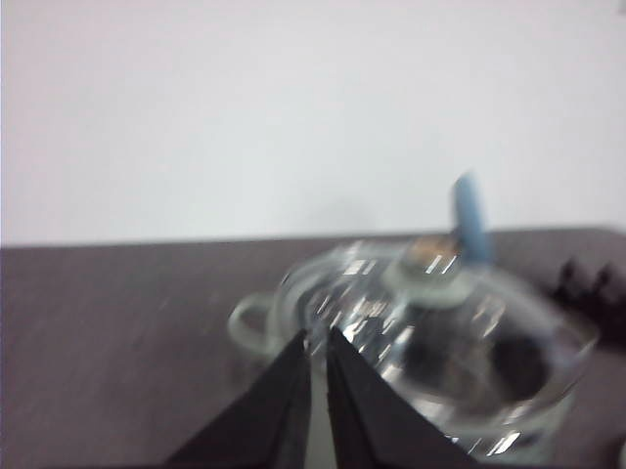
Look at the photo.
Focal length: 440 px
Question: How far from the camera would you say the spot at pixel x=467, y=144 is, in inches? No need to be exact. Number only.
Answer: 35

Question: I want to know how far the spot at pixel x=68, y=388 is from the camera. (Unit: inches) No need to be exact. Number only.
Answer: 17

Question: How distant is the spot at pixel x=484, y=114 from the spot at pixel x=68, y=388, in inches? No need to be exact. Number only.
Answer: 32

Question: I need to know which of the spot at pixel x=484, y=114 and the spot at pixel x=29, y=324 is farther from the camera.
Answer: spot at pixel x=484, y=114

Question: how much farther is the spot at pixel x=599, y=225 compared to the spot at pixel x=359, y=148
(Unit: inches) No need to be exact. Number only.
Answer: 12

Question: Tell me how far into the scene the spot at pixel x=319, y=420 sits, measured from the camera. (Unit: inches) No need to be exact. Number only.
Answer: 12

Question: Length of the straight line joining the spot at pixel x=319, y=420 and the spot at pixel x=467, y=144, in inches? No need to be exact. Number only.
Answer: 28

